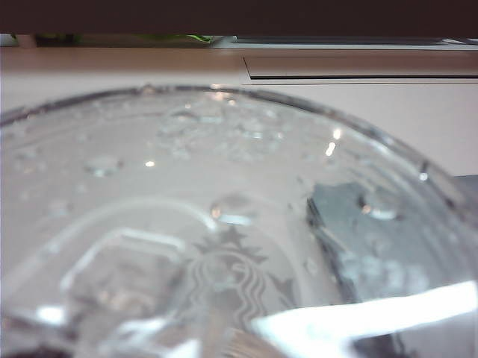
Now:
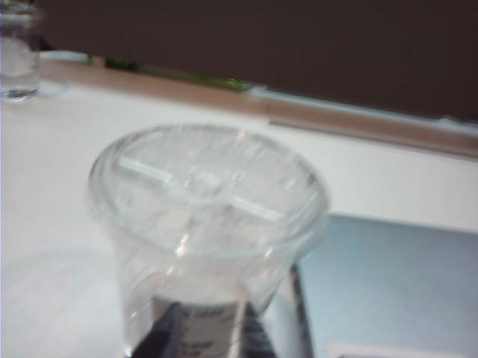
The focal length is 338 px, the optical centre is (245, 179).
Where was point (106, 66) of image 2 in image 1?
[36, 44]
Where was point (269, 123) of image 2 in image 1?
[251, 78]
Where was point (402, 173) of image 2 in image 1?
[422, 111]
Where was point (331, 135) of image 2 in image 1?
[326, 80]
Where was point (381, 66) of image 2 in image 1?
out of view
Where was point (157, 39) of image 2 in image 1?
out of view
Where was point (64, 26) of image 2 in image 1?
out of view
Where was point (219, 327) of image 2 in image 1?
moved
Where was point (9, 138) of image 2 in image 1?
out of view
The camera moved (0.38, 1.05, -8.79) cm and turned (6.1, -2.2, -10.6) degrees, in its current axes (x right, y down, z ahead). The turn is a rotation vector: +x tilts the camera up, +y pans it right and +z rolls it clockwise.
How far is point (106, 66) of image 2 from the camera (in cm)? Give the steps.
In image 1: (36, 44)
Lens distortion: small
Corrected for the turn = (36, 44) rotated by (-6.1, 2.2, 10.6) degrees = (85, 54)
Parallax in x = 85 - 106 = -21 px
Pixels from centre = 85 - 245 = -160 px
Depth = (focal length * move right - pixels from centre * move ahead) / parallax = (338 * 0.38 - (-160) * (-8.79)) / (-21) = (128.44 - 1406.4) / (-21) = -1277.96 / (-21) = 60.9 cm
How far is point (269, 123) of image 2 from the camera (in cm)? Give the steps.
In image 1: (251, 78)
Lens distortion: small
Corrected for the turn = (251, 78) rotated by (-6.1, 2.2, 10.6) degrees = (278, 120)
Parallax in x = 278 - 269 = 9 px, too small to triangulate
Depth ~ 52.7 cm
